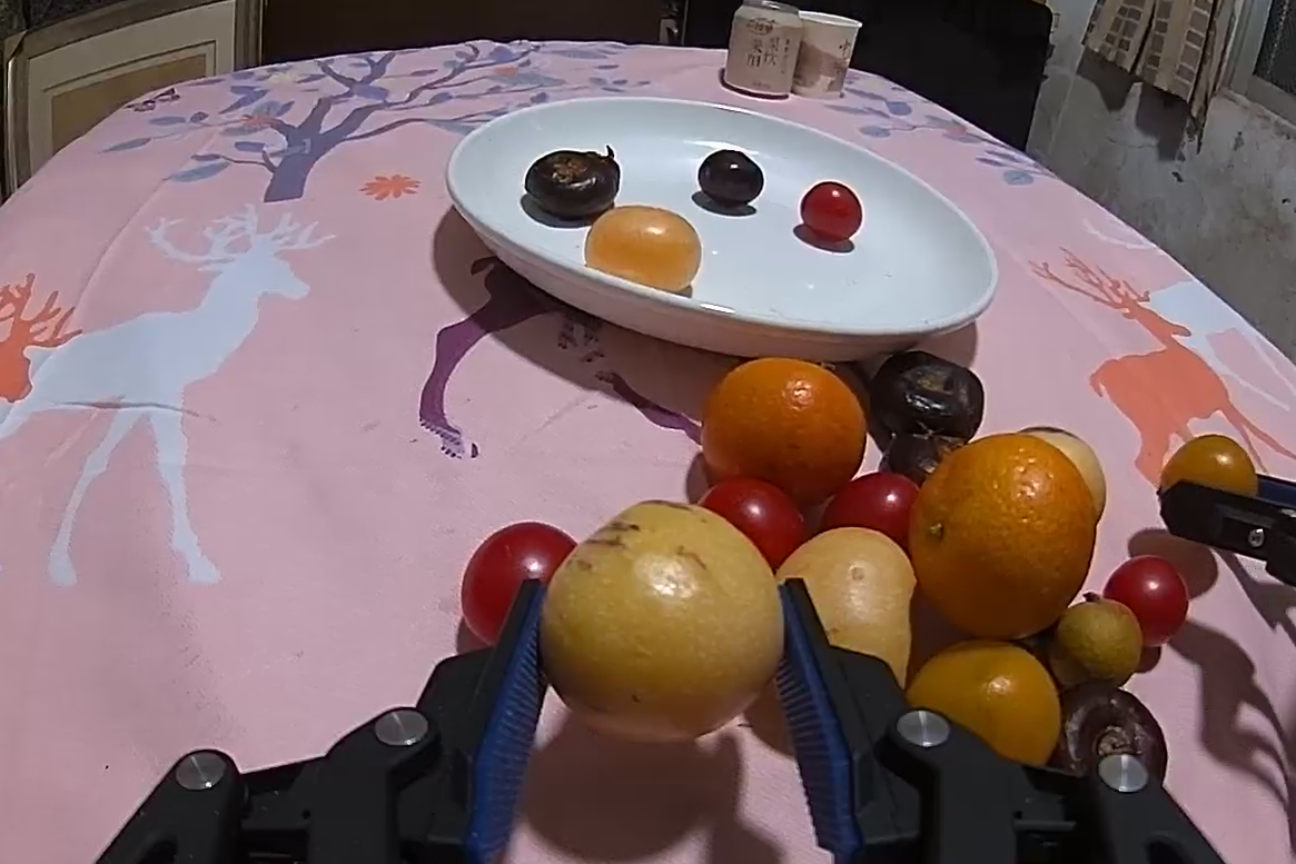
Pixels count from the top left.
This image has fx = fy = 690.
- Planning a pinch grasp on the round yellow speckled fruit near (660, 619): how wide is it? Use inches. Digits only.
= 1.6
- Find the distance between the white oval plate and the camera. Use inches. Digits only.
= 12.5
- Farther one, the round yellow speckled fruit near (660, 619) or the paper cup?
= paper cup
